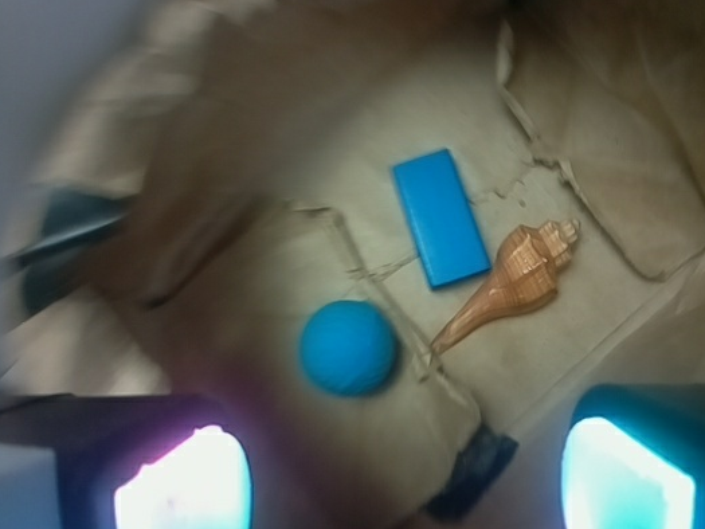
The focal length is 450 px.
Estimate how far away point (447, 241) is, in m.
0.20
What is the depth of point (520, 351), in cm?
20.9
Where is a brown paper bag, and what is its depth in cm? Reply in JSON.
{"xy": [251, 102], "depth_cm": 19.4}
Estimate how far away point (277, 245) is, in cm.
22.0
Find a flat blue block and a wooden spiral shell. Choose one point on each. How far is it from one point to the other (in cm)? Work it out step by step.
Flat blue block: at (441, 219), depth ≈ 20.6 cm
Wooden spiral shell: at (512, 281), depth ≈ 19.2 cm
Gap across the image ≈ 4.1 cm
Depth gap = 20.6 - 19.2 = 1.4 cm
Straight-line distance = √(gap across the image² + depth gap²) = √(4.1² + 1.4²) = 4.3 cm
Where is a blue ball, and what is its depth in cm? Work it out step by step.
Location: (347, 348)
Edge pixels: (300, 349), (399, 349)
Apparent size = 399 - 300 = 99 px
Actual size ≈ 4.5 cm
Depth = focal length · actual size / apparent size = 450 · 4.5 / 99 = 20.5 cm
